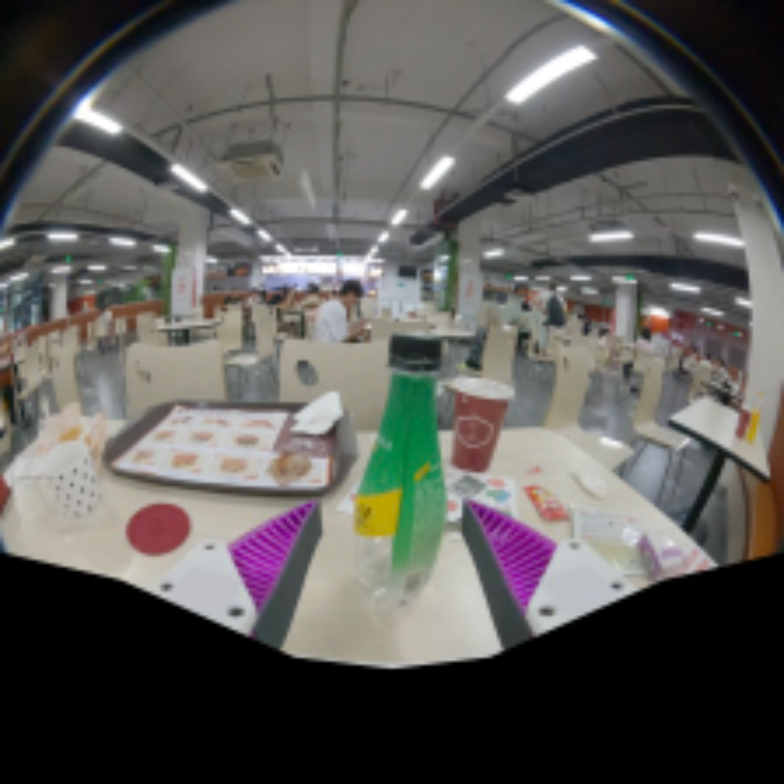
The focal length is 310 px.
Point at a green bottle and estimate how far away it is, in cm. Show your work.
Location: (407, 484)
Edges: (369, 470), (442, 470)
Apparent size = 442 - 369 = 73 px
Physical size ≈ 4.2 cm
Distance = focal length · physical size / apparent size = 310 · 4.2 / 73 = 17.8 cm
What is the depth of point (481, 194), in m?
4.083
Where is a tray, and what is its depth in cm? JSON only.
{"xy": [218, 446], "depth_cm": 41.4}
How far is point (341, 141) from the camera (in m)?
3.217
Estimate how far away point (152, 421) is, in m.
0.447
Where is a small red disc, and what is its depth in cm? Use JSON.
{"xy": [159, 530], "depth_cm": 22.7}
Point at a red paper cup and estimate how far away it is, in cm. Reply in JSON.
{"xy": [477, 421], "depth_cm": 40.2}
